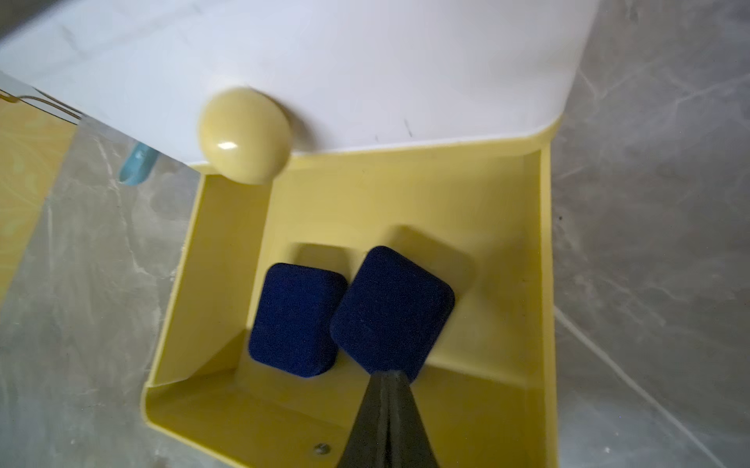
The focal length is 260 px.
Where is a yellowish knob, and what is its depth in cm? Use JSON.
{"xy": [243, 127], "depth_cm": 8.0}
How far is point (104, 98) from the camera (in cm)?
10.3
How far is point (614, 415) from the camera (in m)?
0.119
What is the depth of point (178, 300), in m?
0.157
